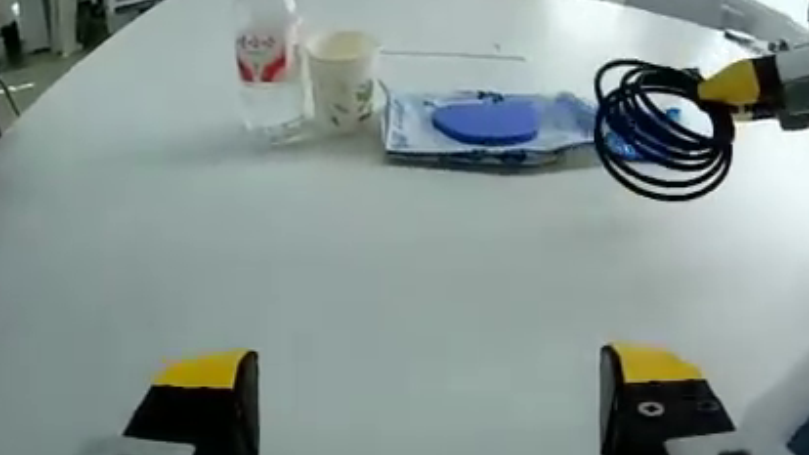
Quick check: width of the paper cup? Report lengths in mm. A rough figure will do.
around 54 mm
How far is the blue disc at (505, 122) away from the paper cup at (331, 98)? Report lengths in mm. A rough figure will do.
around 163 mm
